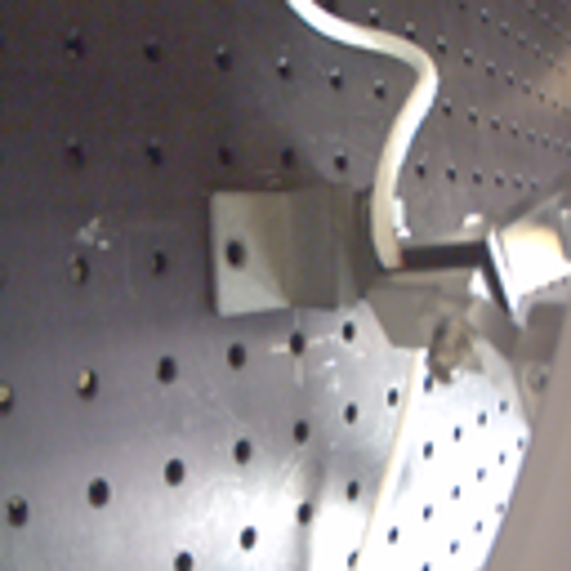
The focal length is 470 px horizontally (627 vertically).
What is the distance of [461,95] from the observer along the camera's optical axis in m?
0.222

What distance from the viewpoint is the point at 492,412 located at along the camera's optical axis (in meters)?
0.243

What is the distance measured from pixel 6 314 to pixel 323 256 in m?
0.091

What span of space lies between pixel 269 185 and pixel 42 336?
0.081m

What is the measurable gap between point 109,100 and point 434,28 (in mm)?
160

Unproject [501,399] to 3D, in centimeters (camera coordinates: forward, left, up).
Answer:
(24.8, -12.2, -4.8)

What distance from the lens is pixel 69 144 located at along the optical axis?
0.388 ft

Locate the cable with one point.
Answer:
(399, 136)

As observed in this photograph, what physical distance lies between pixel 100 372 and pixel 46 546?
0.041m

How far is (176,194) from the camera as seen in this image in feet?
0.445

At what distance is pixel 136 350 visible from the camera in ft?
0.424

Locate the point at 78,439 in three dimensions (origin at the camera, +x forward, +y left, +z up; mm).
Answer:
(119, 59, -31)

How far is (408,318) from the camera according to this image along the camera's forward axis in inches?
5.33

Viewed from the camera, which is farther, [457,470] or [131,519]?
[457,470]

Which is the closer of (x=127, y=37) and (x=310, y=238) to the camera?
(x=127, y=37)

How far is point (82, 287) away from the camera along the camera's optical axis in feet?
0.393

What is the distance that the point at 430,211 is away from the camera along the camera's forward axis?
20.5 cm

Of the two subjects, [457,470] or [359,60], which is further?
[457,470]
